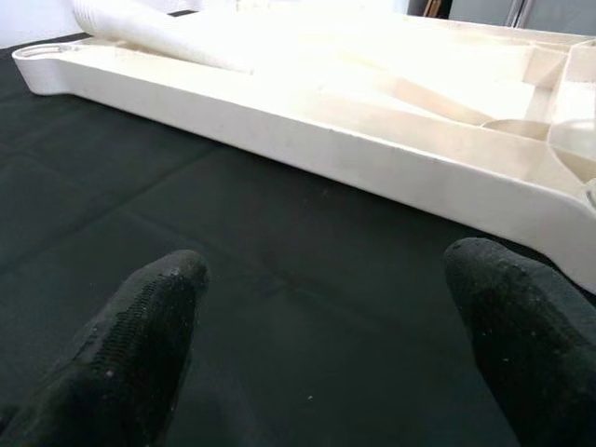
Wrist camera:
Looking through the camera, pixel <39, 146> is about 293 millimetres away.
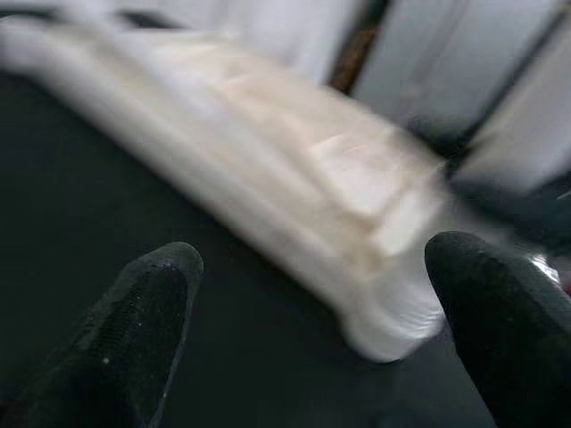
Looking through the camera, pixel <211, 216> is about 342 millimetres away.
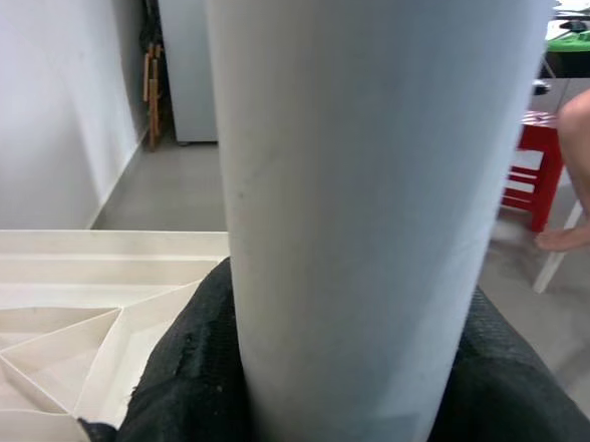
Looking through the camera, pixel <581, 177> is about 1026 millimetres away.
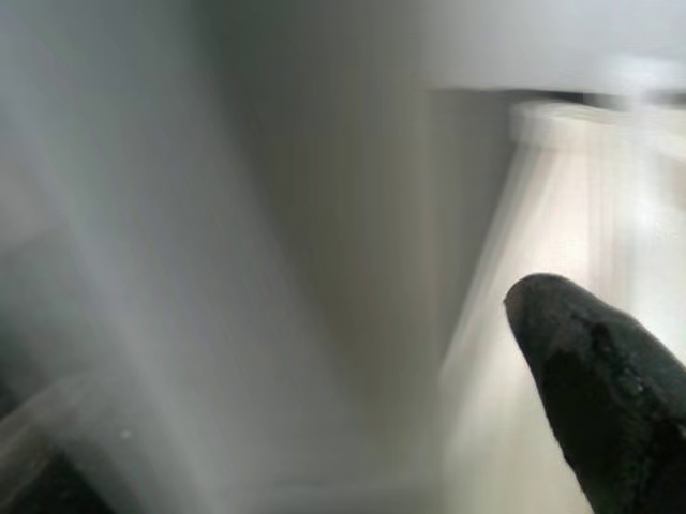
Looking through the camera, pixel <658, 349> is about 69 millimetres away.
